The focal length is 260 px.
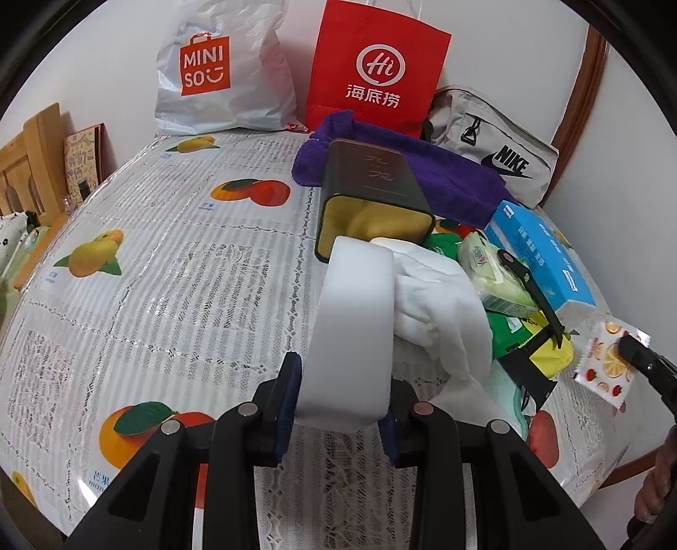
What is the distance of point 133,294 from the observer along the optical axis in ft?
0.47

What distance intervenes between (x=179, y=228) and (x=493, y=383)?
0.28m

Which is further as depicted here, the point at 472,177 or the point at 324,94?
the point at 472,177

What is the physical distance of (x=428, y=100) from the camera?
1.174 ft

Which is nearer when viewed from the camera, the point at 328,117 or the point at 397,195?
the point at 397,195

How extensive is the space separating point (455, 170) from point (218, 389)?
0.49 metres

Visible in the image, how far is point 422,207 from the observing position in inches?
6.48

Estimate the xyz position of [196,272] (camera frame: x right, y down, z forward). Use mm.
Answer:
(-99, -15, 169)

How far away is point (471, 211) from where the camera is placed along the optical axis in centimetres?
28.0

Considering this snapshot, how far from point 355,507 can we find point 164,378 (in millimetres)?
124

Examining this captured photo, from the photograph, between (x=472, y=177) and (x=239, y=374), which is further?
(x=472, y=177)

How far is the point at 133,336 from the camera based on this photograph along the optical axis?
0.13 metres

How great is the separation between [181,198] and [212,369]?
187 millimetres

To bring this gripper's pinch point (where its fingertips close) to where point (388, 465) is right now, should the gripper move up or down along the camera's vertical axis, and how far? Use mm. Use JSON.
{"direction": "down", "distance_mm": 57}

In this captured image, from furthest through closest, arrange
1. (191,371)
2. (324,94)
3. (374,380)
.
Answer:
1. (324,94)
2. (191,371)
3. (374,380)

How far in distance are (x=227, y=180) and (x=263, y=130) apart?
188 mm

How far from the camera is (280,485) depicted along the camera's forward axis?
0.10 metres

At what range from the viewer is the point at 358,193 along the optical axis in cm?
15.8

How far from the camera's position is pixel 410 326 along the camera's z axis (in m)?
0.14

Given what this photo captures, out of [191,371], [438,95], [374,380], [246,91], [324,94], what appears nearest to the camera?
[374,380]

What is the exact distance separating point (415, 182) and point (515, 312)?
129 millimetres

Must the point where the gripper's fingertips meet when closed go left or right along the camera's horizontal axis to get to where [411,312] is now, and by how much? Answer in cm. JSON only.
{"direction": "right", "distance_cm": 4.4}

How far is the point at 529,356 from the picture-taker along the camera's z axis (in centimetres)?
14.8

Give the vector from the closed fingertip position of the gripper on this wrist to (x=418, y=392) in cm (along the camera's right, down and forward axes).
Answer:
(5.2, 2.5, 1.4)

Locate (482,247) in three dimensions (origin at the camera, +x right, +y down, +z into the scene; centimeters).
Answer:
(10.9, -3.4, 16.7)

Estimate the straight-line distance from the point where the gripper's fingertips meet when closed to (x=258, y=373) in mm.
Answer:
43

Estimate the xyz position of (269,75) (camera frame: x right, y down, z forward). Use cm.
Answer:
(-9.6, -32.5, 27.5)
